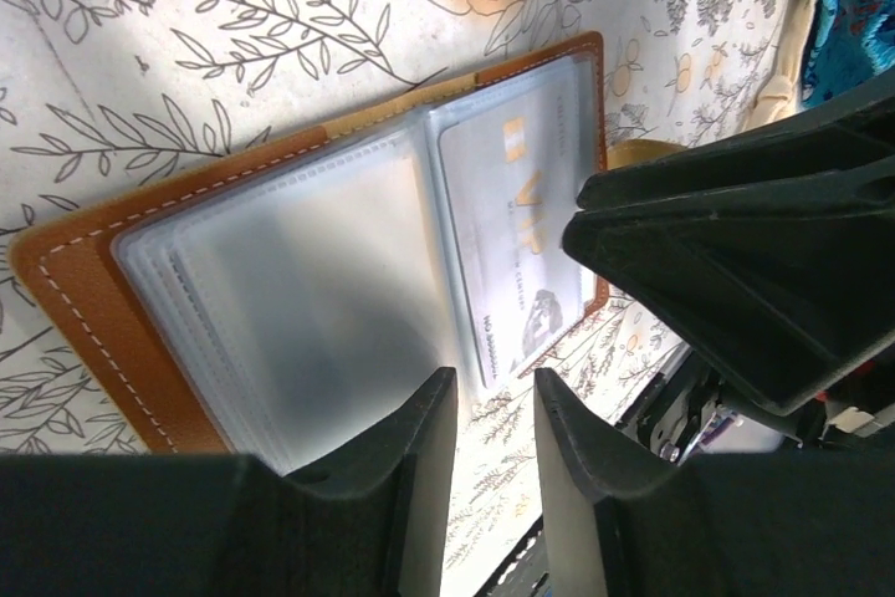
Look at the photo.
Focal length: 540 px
Prompt: Dragging the brown card holder @ (61, 258) to the right in the image: away from the centre or toward the centre?
a) away from the centre b) toward the centre
Response: b) toward the centre

Prompt: Which way should the gripper drift, left or right, to bump into the blue patterned cloth @ (873, 31)?
a) right b) left
Response: a) right

